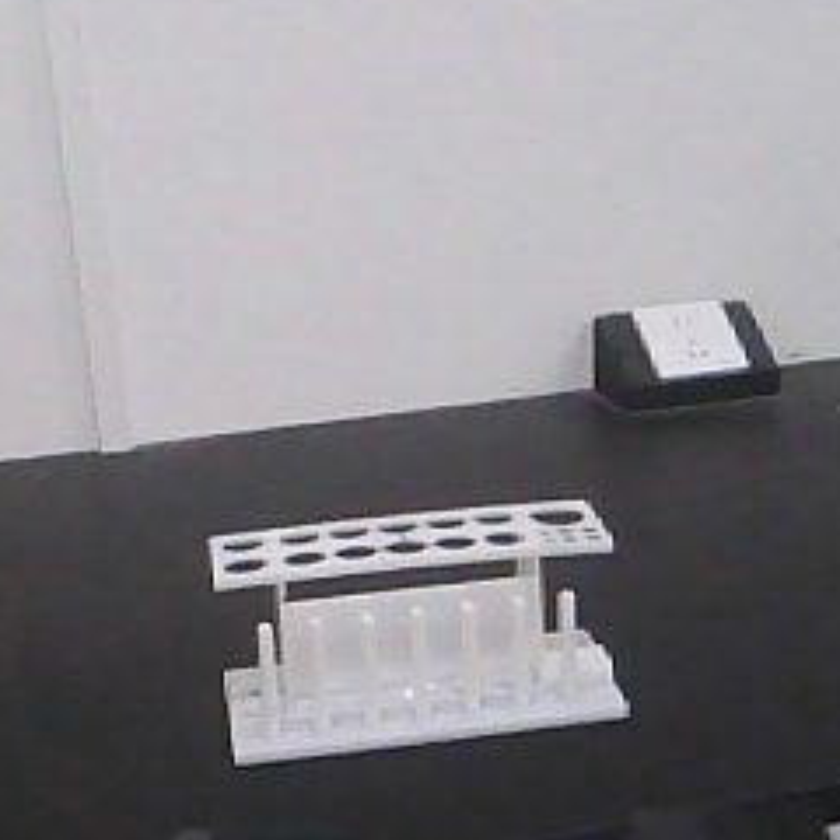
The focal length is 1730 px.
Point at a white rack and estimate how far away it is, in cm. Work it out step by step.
Pixel: (439, 659)
Endpoints: (405, 515), (433, 740)
Size in pixels = √((433 − 405)² + (740 − 515)²) = 227 px
True size ≈ 12.8 cm
Distance = focal length × true size ÷ size in pixels = 1730 × 12.8 ÷ 227 = 97.6 cm
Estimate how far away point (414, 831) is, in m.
0.843
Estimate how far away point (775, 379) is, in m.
1.497
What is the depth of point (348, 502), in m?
1.287
